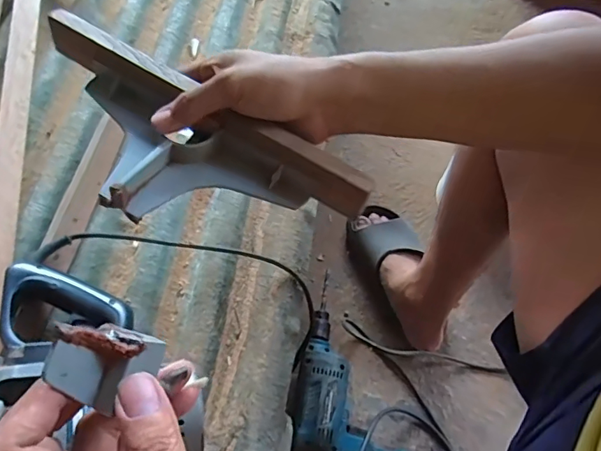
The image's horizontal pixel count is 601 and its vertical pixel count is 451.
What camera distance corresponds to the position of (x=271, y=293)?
2.089ft

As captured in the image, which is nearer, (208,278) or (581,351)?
(581,351)

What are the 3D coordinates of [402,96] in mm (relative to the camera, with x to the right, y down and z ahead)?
(77, -98, 366)

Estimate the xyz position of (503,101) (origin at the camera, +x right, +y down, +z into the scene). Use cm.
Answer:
(15.2, -9.4, 36.7)

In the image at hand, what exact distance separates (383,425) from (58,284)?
510 mm

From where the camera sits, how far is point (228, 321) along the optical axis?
2.045 ft

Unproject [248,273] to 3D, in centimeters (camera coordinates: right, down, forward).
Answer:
(-7.3, 6.6, 66.0)

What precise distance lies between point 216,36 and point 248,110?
1.804 ft

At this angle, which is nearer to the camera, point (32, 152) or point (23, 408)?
point (23, 408)

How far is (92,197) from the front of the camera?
638mm

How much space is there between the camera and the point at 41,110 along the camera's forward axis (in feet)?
2.39

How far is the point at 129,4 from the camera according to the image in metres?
0.85

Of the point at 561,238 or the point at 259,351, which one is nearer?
the point at 561,238

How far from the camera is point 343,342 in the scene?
2.646 ft

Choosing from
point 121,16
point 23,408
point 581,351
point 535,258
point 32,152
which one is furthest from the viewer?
point 121,16

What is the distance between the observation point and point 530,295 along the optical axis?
20.37 inches

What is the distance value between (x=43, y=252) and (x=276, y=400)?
0.33 m

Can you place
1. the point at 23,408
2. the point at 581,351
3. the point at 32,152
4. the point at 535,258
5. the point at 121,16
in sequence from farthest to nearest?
the point at 121,16
the point at 32,152
the point at 535,258
the point at 581,351
the point at 23,408

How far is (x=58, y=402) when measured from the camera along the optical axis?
0.20 m

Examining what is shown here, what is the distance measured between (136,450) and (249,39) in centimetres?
82.1

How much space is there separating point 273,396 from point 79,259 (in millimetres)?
303

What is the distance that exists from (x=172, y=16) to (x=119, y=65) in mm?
524

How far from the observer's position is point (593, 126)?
14.91 inches
